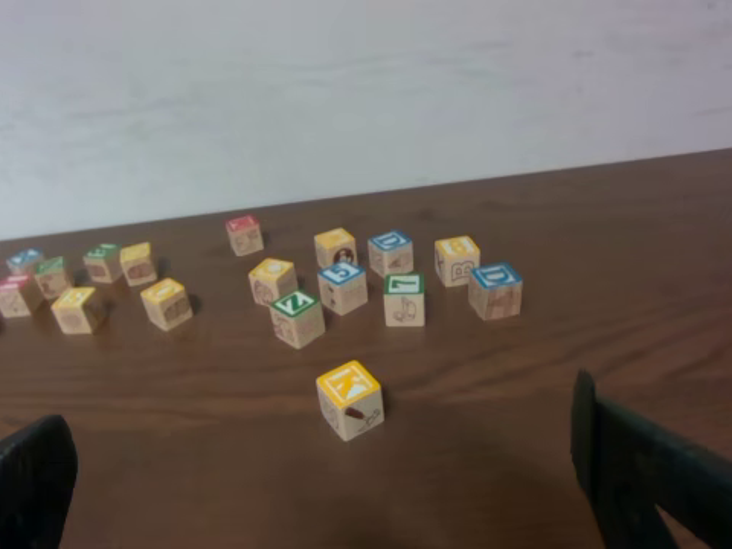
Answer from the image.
* **the yellow block at 345,383 - width:** 2.9 centimeters
* **camera range to the yellow block at 345,383:** 30.6 centimeters
